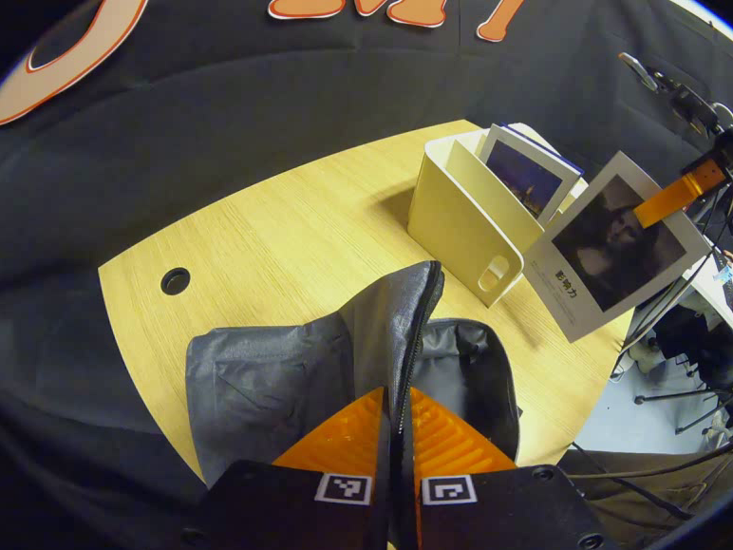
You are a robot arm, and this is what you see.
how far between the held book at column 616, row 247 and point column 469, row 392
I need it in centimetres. 29
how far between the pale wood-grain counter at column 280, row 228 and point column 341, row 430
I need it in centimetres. 50
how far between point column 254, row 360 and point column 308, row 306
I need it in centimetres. 13
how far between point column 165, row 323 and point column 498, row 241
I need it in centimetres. 53
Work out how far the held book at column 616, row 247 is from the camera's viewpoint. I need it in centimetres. 26
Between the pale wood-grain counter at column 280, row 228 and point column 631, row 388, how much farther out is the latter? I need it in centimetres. 55
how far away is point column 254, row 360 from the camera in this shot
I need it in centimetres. 37
